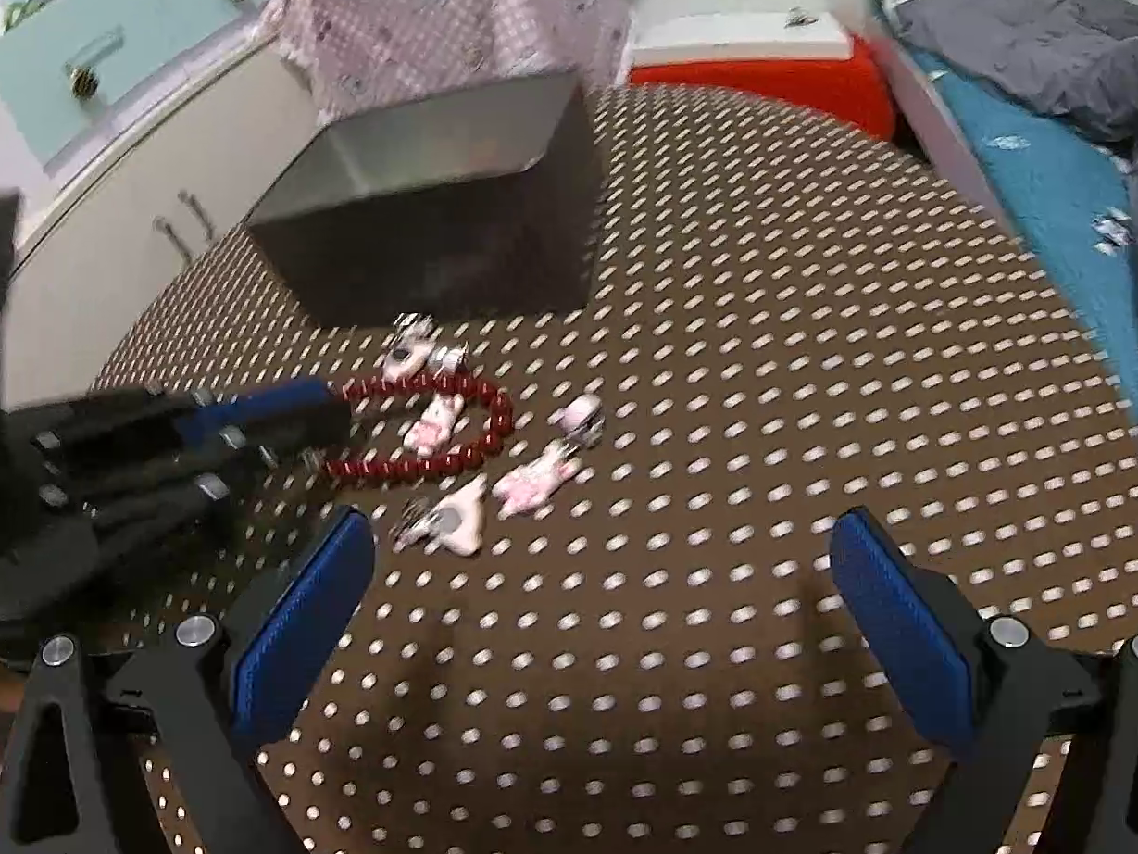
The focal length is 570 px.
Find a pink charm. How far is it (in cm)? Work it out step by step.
Location: (532, 483)
Endpoints: (502, 505), (572, 457)
Size in the image = √((572 - 502)² + (505 - 457)²) = 85 px
Actual size ≈ 2.7 cm
Distance = focal length × actual size / size in the image = 570 × 2.7 / 85 = 18.1 cm
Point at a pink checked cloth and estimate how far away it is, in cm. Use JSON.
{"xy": [382, 14], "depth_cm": 88.0}
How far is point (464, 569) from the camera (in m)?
0.16
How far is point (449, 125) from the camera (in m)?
0.26
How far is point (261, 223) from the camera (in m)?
0.21
